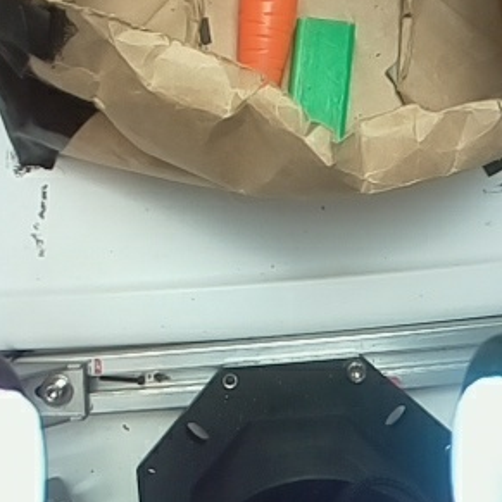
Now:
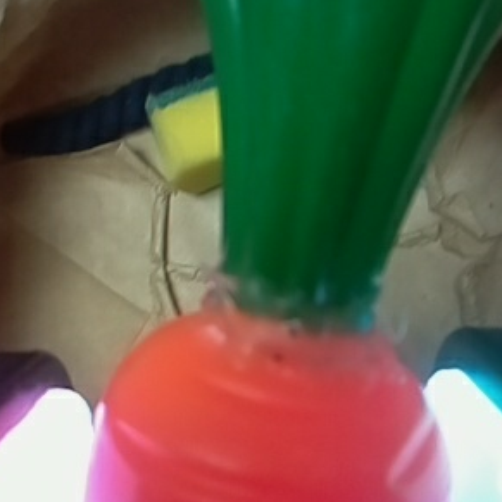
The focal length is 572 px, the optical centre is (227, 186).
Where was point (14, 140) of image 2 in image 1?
out of view
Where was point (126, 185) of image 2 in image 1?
out of view
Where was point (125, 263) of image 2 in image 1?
out of view
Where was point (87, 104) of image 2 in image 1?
out of view
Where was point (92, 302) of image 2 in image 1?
out of view
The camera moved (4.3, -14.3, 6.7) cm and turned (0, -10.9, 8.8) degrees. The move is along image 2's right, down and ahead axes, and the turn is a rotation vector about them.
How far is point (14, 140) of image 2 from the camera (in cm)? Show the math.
Match in image 1: out of view, so can't triangulate
Depth ~ 21.5 cm
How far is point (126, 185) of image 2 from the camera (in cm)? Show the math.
Match in image 1: out of view, so can't triangulate
Depth ~ 21.5 cm
